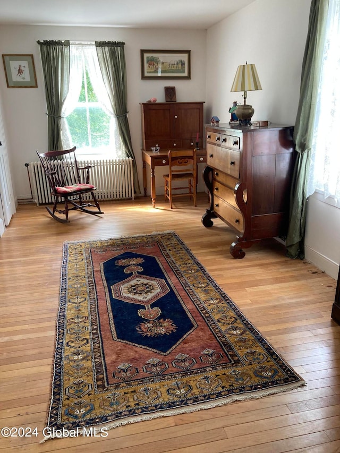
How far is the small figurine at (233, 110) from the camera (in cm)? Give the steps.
Edge pixels: (233, 101), (234, 121)
Physical size ≈ 23.8 cm
Size in pixels = √((234 − 233)² + (121 − 101)²) = 20 px
Focal length ≈ 360 px
Distance = focal length × physical size / size in pixels = 360 × 23.8 / 20 = 428.4 cm
